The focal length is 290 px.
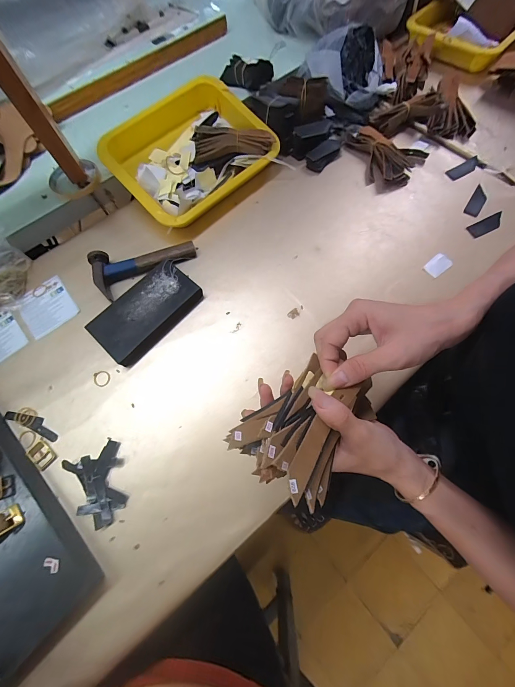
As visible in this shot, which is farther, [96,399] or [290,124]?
[290,124]

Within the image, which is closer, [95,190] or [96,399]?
[96,399]

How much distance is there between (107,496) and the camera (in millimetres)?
339

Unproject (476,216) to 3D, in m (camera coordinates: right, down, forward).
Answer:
(0.348, -0.202, 0.456)

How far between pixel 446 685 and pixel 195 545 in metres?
1.02

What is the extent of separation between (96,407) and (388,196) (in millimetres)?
554

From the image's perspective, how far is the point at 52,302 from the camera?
43.8cm

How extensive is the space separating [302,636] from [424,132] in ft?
4.19

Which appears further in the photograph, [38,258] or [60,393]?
[38,258]

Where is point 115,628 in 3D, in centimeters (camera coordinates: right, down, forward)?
(-14.6, 29.4, 29.6)

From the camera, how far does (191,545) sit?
321 millimetres

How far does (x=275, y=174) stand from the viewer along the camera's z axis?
0.50 metres

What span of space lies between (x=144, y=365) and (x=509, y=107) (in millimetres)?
782

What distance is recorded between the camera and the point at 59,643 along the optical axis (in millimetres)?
288

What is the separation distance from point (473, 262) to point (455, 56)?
0.46 m

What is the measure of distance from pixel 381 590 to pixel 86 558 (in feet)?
3.05

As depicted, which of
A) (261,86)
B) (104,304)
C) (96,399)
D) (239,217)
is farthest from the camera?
(261,86)

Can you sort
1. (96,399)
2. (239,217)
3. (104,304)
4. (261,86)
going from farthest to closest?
(261,86) > (239,217) > (104,304) > (96,399)

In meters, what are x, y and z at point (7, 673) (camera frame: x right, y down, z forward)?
(-0.238, 0.313, 0.273)

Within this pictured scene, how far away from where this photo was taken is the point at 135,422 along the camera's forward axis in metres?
0.37

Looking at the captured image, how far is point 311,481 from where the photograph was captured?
0.670 feet

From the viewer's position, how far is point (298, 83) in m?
0.51

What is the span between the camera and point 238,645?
38.3cm
